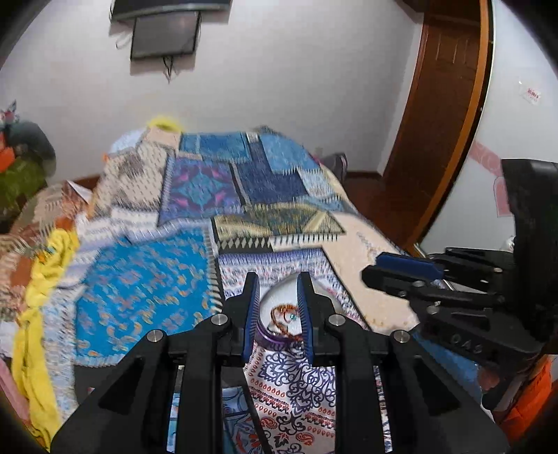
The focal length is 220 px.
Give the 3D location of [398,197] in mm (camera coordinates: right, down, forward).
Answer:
(1169, -267, 1875)

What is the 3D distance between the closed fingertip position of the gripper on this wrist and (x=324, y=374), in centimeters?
14.0

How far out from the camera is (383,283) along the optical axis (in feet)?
0.44

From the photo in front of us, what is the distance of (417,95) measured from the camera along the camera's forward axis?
1.41 metres

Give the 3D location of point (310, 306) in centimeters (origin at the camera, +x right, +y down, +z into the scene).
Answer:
(1.3, 3.6, 8.9)

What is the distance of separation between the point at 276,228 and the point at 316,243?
7.2 cm

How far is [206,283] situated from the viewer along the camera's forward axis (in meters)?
0.25

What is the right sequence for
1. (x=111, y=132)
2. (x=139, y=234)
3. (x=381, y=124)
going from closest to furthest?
(x=139, y=234) < (x=111, y=132) < (x=381, y=124)

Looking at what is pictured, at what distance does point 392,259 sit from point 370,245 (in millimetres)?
245

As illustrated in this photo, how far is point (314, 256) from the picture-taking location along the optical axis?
1.082ft

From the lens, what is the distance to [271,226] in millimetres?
367

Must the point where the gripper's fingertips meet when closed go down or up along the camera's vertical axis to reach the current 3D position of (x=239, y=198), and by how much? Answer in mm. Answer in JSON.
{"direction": "up", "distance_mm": 97}

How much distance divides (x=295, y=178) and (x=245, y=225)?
1.144 feet

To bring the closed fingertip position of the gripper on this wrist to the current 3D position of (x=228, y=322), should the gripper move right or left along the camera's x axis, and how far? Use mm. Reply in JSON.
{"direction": "left", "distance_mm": 20}

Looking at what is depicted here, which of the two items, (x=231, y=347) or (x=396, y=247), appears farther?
(x=396, y=247)

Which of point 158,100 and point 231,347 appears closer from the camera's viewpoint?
point 231,347

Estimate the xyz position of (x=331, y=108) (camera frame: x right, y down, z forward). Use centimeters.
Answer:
(40.8, -92.1, 148.2)

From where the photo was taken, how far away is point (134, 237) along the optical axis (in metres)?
0.35

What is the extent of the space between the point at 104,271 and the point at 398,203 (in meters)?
2.16

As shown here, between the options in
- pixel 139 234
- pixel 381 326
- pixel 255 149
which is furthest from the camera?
pixel 255 149

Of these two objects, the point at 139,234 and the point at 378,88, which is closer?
the point at 139,234

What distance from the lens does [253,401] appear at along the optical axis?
15.8 centimetres

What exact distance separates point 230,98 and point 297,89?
1.575 ft

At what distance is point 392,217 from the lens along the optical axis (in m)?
1.64

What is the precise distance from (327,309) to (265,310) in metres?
0.14

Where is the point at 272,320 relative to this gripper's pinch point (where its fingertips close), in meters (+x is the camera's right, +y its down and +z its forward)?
(-0.007, 0.062, 0.073)

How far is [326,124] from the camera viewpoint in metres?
1.57
